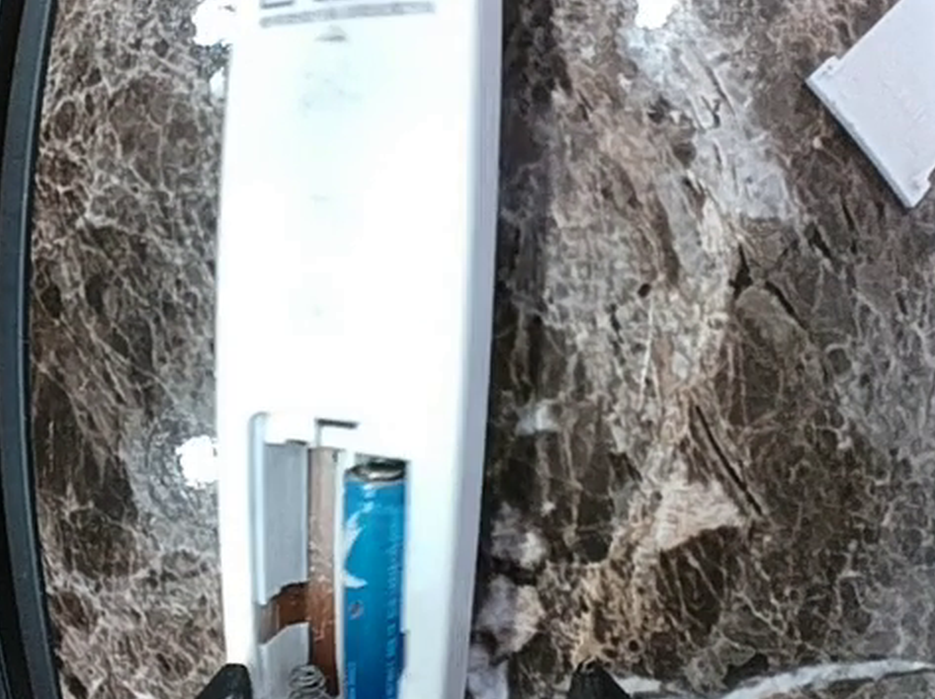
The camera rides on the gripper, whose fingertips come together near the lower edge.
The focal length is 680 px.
- For a student exercise: find the displacement, in the gripper frame, from the fingertips to the blue battery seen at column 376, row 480. Round it.
- Left 0 centimeters, up 3 centimeters, forward 1 centimeter
- In this image, is the small white battery cover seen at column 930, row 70 less than 9 centimeters from the tips of the fingers? Reply YES or NO.
- NO
